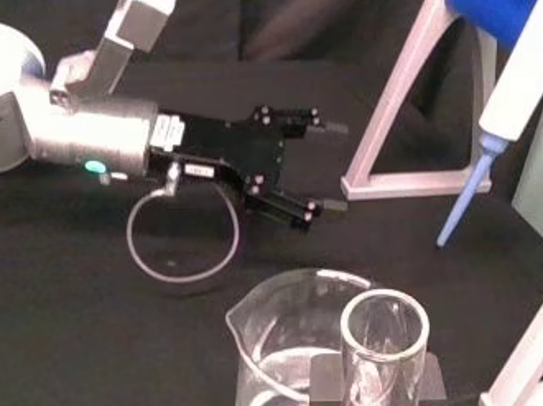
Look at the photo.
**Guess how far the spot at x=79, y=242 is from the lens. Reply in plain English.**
The distance between the lens and the spot at x=79, y=242 is 21.8 inches.

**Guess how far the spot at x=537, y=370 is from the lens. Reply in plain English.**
The distance between the lens and the spot at x=537, y=370 is 15.9 inches.

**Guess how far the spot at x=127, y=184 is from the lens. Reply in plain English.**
The distance between the lens and the spot at x=127, y=184 is 24.9 inches.

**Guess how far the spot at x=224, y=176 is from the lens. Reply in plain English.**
The distance between the lens and the spot at x=224, y=176 is 19.0 inches.

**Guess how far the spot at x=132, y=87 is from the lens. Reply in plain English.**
The distance between the lens and the spot at x=132, y=87 is 32.1 inches.

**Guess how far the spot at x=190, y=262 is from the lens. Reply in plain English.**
The distance between the lens and the spot at x=190, y=262 is 21.5 inches.

